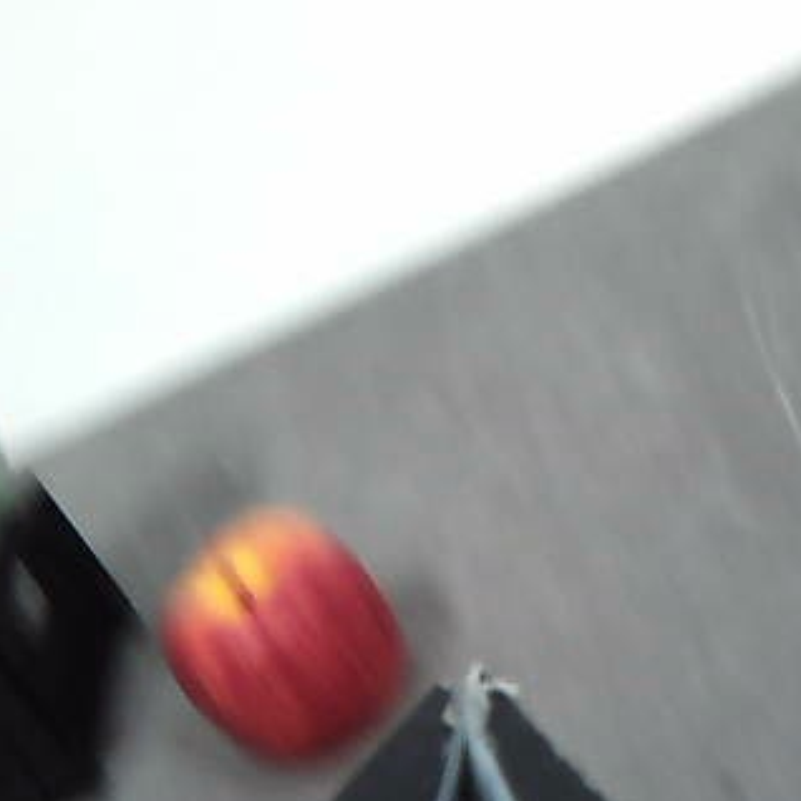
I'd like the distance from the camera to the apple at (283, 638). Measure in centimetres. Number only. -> 35.1
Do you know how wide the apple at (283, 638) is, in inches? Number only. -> 3.3
